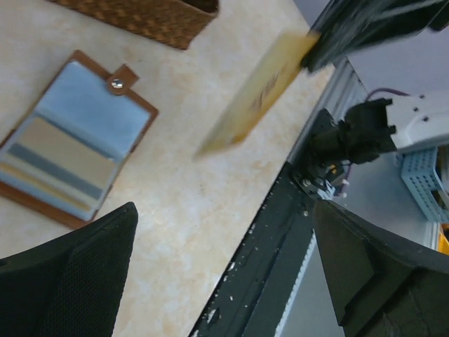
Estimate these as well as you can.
Between the card holder and the woven basket, the one that lies farther from the camera is the woven basket.
A grasp on the card holder requires a jaw opening of about 103 mm.
The real-world length of the card holder comes to approximately 169 mm.
